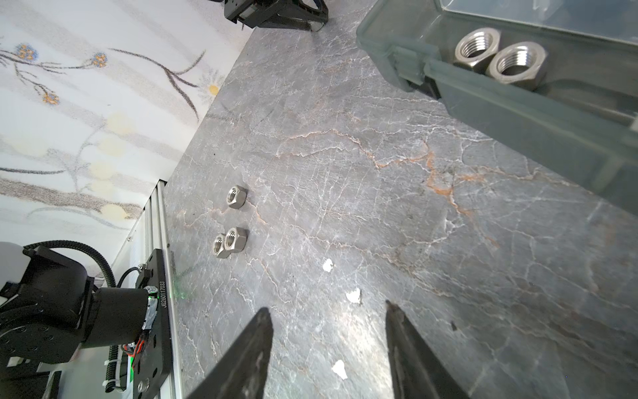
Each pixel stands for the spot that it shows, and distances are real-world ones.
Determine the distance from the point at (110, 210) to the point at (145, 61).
Around 32.2 centimeters

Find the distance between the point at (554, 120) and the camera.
Around 7.6 centimeters

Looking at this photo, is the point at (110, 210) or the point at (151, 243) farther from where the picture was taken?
The point at (110, 210)

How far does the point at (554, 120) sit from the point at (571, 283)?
Around 6.6 centimeters

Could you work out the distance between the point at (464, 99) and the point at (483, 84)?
Around 1.7 centimeters

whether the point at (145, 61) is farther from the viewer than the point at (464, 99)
Yes

